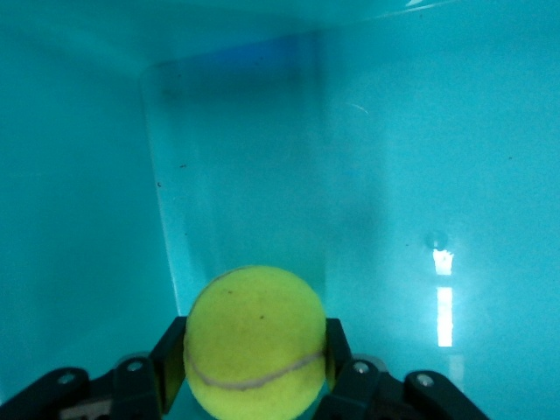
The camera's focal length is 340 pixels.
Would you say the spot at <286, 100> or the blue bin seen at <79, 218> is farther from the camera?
That would be the spot at <286, 100>.

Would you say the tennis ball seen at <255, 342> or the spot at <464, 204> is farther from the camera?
That would be the spot at <464, 204>.

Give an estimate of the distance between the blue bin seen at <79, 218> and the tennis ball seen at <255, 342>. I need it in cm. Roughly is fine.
My estimate is 9 centimetres.

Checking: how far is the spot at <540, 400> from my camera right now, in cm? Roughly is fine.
The spot at <540, 400> sits about 17 centimetres away.

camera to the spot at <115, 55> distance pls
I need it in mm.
164 millimetres from the camera.

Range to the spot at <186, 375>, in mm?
I'd estimate 132 millimetres.

